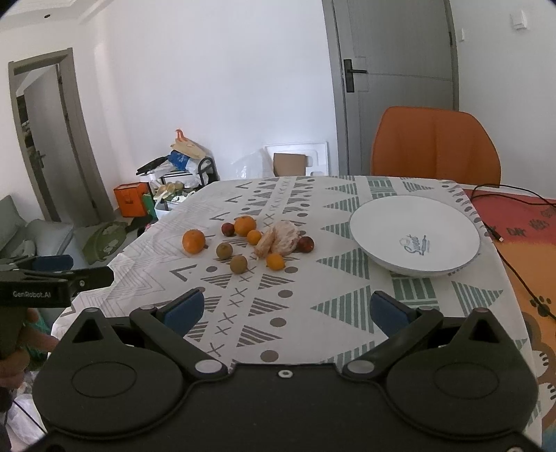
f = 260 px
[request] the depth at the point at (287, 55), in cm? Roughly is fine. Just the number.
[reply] 151
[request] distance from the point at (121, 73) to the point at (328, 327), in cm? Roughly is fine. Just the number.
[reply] 272
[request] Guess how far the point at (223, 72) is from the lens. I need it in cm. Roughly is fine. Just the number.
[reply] 166
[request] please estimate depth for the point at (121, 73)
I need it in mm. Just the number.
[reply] 1768
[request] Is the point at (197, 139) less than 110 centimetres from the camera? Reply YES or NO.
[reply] NO
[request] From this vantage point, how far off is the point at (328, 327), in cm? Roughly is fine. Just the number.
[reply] 28
